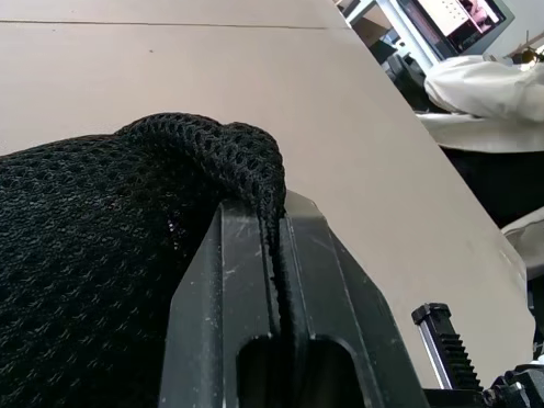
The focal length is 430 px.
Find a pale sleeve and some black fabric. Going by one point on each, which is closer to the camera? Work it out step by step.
Pale sleeve: pixel (479, 88), depth: about 89.6 cm
Black fabric: pixel (26, 269), depth: about 8.0 cm
Depths: 8.0 < 89.6
Answer: black fabric
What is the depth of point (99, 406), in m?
0.08
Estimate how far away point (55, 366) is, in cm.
7.5
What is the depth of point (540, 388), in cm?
14.1
